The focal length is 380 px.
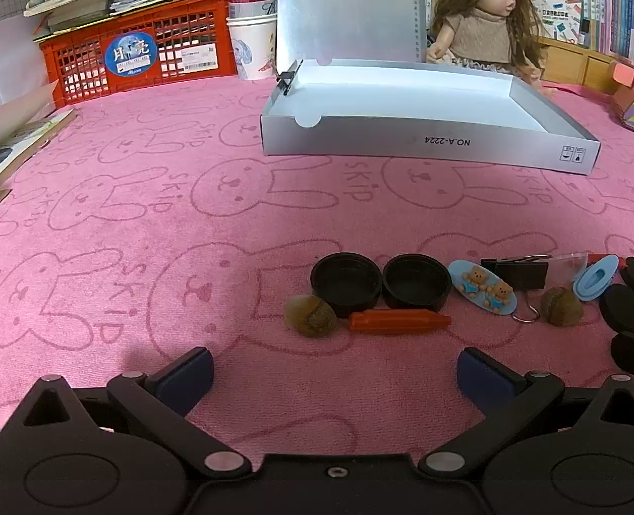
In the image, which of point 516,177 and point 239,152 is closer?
point 516,177

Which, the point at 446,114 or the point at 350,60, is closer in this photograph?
the point at 446,114

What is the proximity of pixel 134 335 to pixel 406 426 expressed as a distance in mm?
132

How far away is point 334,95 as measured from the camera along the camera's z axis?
1.329 ft

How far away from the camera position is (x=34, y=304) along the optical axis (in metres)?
0.182

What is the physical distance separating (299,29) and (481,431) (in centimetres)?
54.3

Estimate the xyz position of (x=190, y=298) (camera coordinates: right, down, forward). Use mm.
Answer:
(-64, 21, 184)

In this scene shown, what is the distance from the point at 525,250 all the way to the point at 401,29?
1.414 ft

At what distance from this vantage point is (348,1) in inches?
18.17

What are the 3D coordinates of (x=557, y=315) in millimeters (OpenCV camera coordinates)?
(118, 29, 157)

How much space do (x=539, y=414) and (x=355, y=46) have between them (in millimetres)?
539

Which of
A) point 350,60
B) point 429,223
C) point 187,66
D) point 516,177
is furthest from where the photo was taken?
point 187,66

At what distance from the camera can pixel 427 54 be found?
479mm

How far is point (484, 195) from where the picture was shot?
0.247 meters

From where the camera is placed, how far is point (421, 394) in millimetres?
142

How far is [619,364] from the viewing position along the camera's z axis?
13.7 centimetres

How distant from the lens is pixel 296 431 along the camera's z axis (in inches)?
5.24

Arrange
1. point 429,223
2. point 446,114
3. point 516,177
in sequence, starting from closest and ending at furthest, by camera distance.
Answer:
point 429,223, point 516,177, point 446,114

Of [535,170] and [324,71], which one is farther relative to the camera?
[324,71]

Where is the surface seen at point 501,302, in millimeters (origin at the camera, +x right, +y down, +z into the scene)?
(88, 22, 165)

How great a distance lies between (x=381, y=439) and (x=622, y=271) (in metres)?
0.187

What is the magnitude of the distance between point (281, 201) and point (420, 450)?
175 millimetres

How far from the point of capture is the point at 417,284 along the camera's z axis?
6.97 inches
